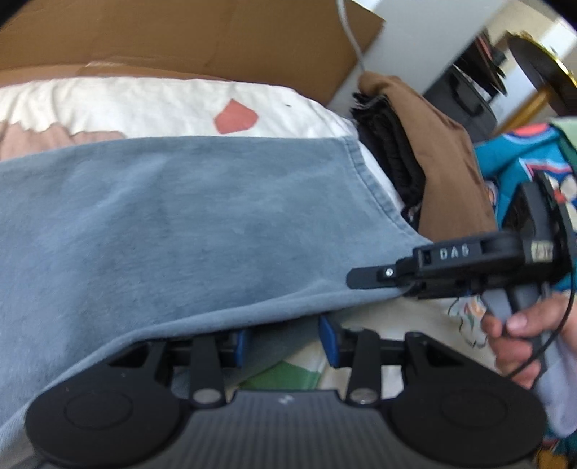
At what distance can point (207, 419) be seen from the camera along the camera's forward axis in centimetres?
5.1

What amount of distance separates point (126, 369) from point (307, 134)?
13.39 inches

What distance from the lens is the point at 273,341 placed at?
6.73 inches

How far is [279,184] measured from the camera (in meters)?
0.253

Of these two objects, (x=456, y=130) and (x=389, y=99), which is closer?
(x=389, y=99)

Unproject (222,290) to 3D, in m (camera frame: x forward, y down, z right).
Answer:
(0.172, 0.024, -0.042)

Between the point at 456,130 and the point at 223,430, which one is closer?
the point at 223,430

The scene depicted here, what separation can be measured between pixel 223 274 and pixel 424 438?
157 millimetres

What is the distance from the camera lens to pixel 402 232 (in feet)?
0.958

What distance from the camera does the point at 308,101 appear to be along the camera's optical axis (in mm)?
361

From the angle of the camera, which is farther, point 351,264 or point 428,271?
point 351,264

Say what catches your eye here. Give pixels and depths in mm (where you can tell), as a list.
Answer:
- big brown cardboard box (180, 32)
- soft white bed cover (151, 105): 239 mm

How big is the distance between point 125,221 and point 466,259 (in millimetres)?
224

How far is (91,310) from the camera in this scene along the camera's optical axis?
122 mm

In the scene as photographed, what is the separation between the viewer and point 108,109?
0.207 m

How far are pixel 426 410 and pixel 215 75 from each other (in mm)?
469

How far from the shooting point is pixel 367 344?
0.089m

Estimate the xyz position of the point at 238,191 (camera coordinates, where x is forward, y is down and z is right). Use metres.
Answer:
(0.224, -0.053, -0.041)
